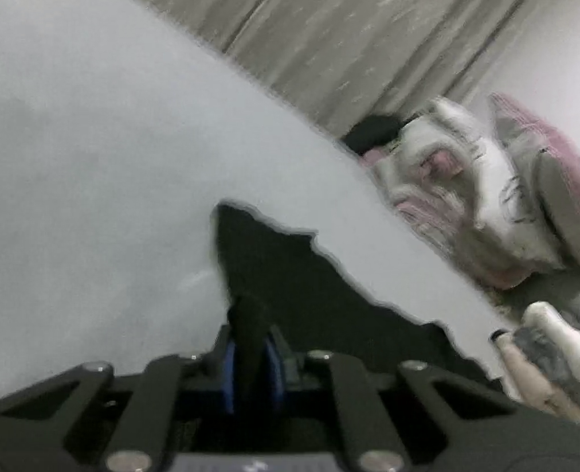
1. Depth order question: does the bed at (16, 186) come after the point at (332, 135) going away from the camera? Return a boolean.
false
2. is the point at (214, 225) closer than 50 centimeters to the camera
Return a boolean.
true
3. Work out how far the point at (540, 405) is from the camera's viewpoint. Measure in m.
0.501 meters
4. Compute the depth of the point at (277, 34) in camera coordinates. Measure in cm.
240.9 centimeters
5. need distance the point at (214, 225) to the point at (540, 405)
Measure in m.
0.532 meters
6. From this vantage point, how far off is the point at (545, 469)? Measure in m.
0.052 meters
